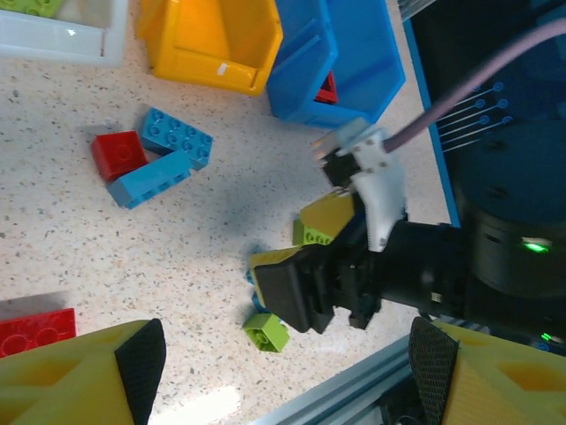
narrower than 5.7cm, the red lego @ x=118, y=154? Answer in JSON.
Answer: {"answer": true}
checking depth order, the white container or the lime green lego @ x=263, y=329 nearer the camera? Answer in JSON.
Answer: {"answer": "white container"}
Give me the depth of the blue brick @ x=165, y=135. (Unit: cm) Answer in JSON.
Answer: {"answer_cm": 30.2}
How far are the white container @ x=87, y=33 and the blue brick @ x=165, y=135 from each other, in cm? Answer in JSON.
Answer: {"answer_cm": 9.2}
